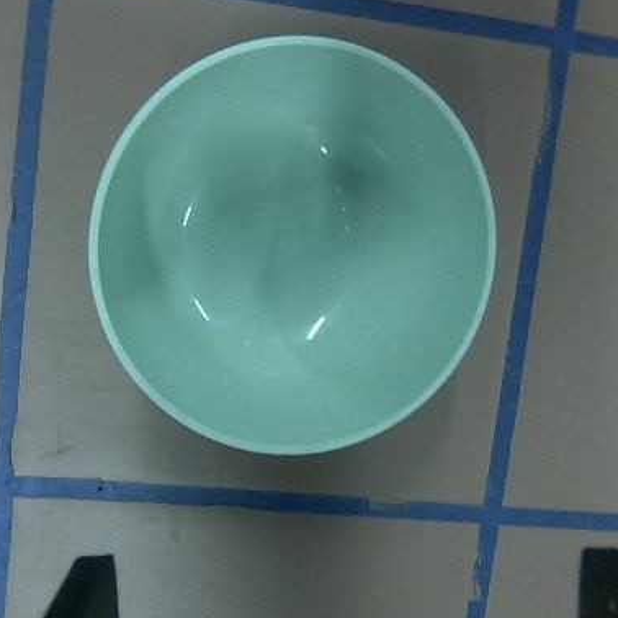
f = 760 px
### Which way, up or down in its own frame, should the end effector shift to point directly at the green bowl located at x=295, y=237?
up

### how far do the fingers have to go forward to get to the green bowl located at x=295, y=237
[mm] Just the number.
195

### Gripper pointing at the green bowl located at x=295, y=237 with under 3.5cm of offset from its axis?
no

